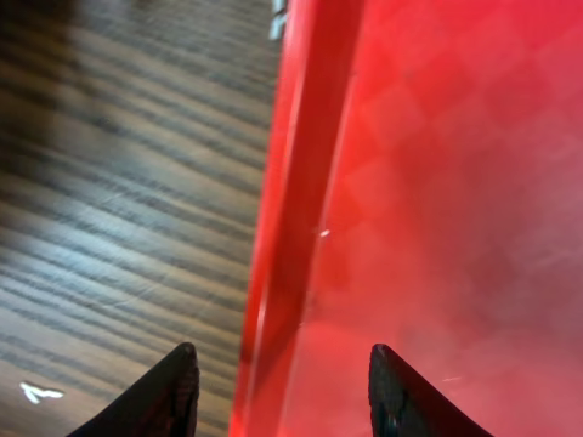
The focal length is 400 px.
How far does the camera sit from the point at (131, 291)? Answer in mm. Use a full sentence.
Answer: The distance between the lens and the point at (131, 291) is 123 mm.
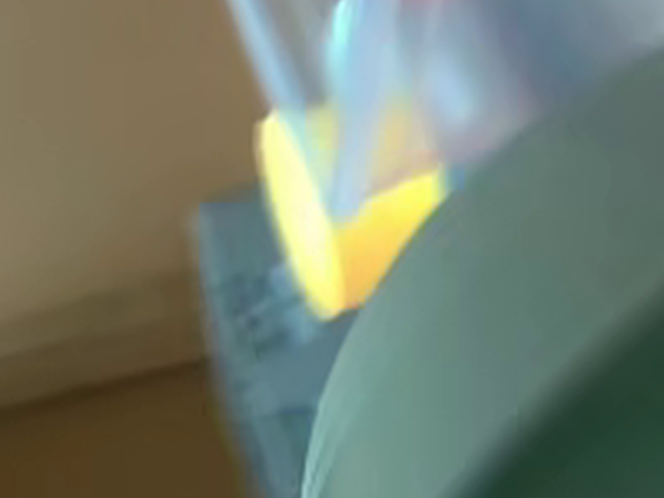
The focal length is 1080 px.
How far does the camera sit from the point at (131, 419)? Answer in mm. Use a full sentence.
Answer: The distance between the lens and the point at (131, 419) is 1204 mm.
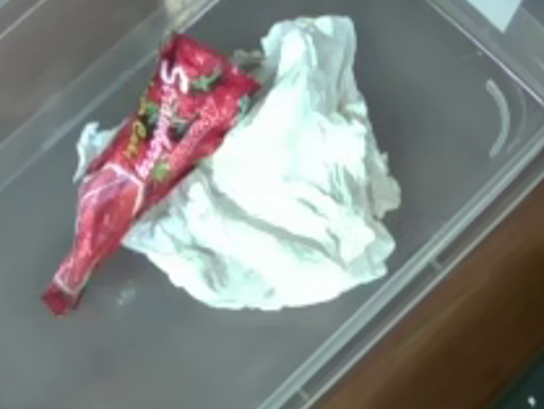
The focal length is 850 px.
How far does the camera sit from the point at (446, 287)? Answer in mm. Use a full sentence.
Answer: The distance between the lens and the point at (446, 287) is 394 mm.
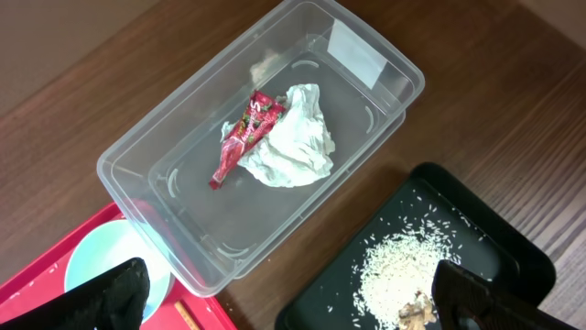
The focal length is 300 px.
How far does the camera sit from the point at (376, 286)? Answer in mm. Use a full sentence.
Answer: The distance between the lens and the point at (376, 286) is 356 mm.
